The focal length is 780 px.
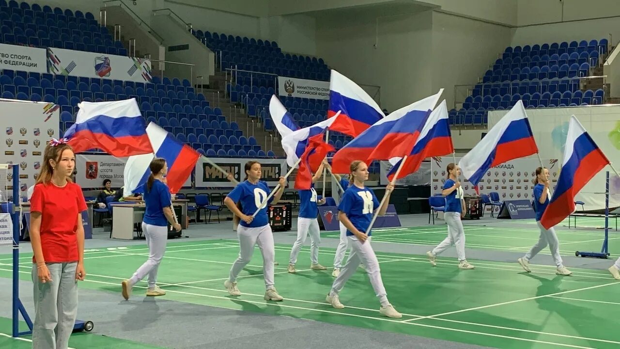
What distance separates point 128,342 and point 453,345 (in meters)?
3.64

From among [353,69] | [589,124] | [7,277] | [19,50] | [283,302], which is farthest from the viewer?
[353,69]

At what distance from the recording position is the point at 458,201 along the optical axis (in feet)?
53.0

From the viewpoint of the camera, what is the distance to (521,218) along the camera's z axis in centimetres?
3312

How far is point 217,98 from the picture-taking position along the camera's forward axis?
36438 mm

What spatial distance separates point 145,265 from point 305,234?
169 inches

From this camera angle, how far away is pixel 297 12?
134 feet

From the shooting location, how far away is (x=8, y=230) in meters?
8.55

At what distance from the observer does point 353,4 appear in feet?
126

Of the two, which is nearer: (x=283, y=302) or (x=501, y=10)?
(x=283, y=302)

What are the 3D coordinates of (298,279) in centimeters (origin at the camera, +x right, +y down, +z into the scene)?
(-21, 192, 1428)

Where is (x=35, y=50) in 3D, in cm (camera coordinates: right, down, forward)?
(-1027, -463, 2923)

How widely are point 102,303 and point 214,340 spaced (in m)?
3.15

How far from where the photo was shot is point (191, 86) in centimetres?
3525

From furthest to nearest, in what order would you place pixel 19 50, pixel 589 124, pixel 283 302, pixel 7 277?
pixel 589 124, pixel 19 50, pixel 7 277, pixel 283 302

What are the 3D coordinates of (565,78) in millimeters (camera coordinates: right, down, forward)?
(12467, -4700, 38188)

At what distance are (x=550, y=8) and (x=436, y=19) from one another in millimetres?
7916

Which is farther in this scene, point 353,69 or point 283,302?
point 353,69

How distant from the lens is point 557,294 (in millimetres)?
12500

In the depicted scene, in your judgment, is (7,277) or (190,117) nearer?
(7,277)

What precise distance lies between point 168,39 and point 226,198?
2743 centimetres

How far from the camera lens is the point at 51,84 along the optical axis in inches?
1142

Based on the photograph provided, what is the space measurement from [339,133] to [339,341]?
2806 centimetres
